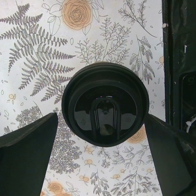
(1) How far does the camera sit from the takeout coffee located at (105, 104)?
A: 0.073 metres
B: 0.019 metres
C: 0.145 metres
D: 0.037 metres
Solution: C: 0.145 metres
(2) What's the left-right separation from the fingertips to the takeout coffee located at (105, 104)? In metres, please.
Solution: right 0.004 metres
